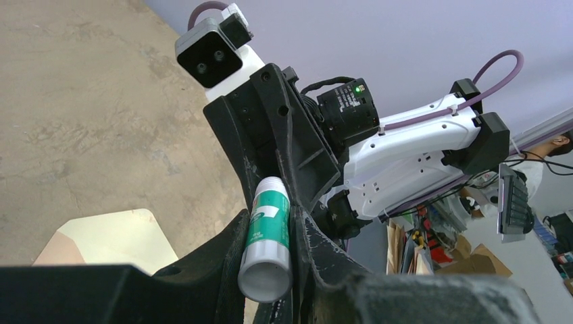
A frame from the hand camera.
Question: How far does the camera sit from point column 48, row 72?
Answer: 17.4 inches.

Question: Quick one: depth of point column 232, row 195?
Answer: 22.6 inches.

Question: What's the z-distance of point column 412, row 248 from the camera?
Answer: 34.6 inches.

Question: Which of the two, point column 527, row 26 or point column 552, row 206, is further from the camera?
Answer: Point column 552, row 206.

